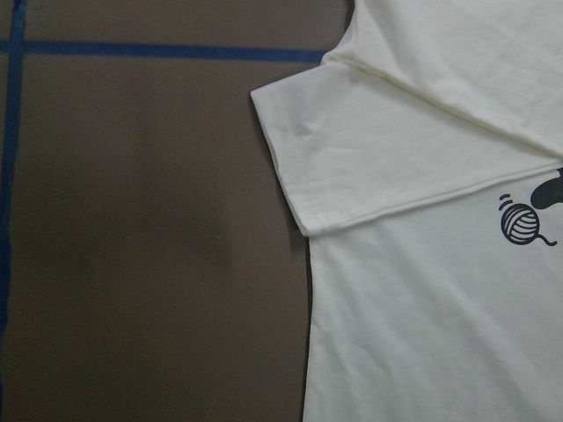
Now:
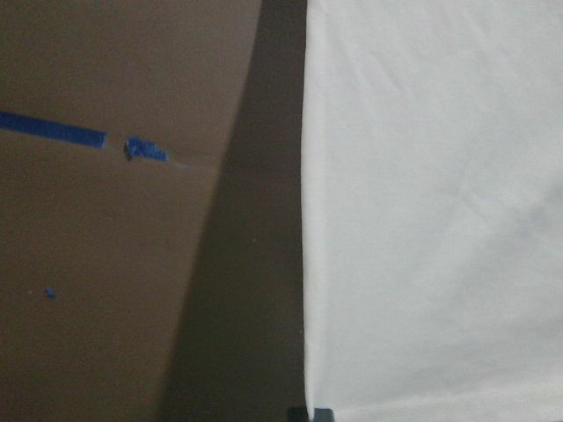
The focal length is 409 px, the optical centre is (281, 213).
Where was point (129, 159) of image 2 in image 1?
out of view
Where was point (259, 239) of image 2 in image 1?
out of view
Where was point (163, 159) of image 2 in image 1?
out of view
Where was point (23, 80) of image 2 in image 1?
out of view
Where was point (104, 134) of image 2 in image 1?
out of view
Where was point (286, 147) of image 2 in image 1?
out of view
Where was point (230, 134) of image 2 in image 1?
out of view
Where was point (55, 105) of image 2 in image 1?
out of view
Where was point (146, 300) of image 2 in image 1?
out of view
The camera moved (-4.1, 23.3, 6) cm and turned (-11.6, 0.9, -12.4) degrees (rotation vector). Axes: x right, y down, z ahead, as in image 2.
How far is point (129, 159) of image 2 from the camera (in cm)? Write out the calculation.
Match in image 1: out of view, so can't triangulate
Estimated depth ≈ 24.5 cm
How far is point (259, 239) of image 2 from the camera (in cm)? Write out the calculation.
Match in image 1: out of view, so can't triangulate
Estimated depth ≈ 26.0 cm
